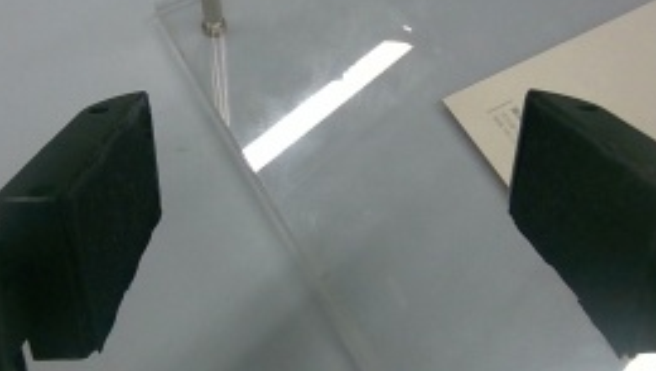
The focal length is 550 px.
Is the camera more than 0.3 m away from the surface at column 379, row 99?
no
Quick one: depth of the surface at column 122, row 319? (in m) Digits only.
0.140
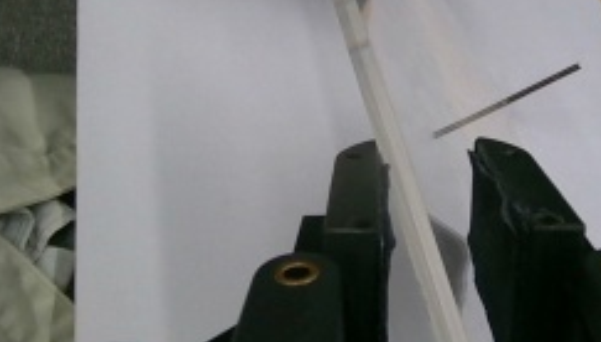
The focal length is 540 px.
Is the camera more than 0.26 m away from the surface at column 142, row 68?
yes
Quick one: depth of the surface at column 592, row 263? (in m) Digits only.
0.066
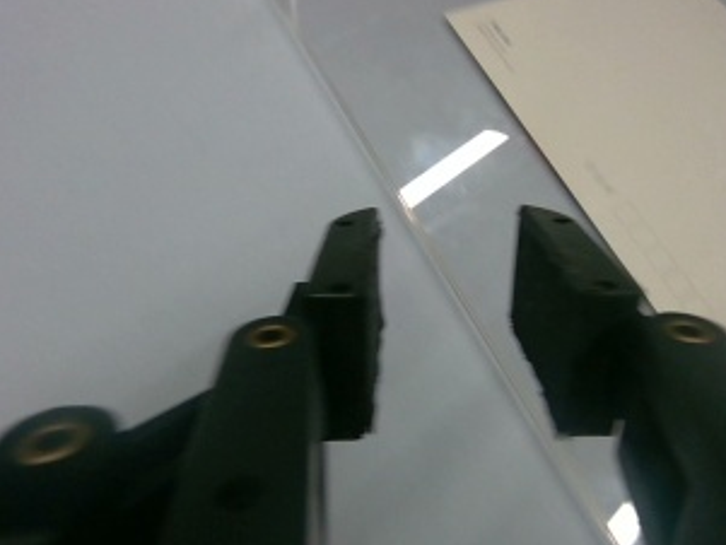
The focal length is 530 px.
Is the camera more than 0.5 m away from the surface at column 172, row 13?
no
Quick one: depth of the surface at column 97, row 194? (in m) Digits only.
0.195
